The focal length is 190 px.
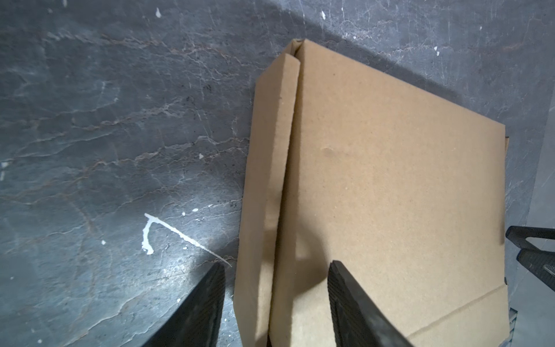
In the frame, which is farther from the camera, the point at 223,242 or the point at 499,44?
the point at 499,44

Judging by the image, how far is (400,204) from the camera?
12.9 cm

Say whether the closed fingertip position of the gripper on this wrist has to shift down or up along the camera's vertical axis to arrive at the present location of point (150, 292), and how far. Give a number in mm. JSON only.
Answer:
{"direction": "down", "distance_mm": 27}

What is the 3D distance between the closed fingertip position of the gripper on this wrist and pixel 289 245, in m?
0.015

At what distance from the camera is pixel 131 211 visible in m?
0.117

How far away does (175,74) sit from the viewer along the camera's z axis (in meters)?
0.119

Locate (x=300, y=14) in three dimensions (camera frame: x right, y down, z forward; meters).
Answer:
(0.018, -0.107, 0.149)

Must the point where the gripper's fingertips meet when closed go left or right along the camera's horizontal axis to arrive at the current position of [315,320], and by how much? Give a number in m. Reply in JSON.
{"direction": "right", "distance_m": 0.020}

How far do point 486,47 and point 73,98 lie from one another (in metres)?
0.462

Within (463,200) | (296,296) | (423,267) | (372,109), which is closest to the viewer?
(296,296)

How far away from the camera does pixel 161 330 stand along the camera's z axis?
0.062 meters

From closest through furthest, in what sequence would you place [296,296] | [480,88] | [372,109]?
[296,296] → [372,109] → [480,88]

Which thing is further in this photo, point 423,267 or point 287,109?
point 423,267

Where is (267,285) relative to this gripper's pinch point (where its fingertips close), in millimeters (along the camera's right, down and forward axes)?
(-4, 7, 5)

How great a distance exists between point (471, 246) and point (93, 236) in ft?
0.948

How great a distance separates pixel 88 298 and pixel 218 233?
78 mm

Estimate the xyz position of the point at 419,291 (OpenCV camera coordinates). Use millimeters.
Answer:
(101, 84, 138)

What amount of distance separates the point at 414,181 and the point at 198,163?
0.149 metres

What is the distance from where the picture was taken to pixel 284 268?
0.097 metres

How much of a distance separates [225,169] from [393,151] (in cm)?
11.3

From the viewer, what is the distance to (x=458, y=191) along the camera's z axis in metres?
0.166

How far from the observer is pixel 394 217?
12.6cm

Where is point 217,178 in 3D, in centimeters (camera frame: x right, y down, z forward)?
(-4.2, 0.9, 13.7)

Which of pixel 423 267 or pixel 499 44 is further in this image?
pixel 499 44

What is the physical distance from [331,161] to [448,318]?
0.166 metres

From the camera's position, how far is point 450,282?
15.7 centimetres

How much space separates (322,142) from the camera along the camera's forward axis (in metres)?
0.101
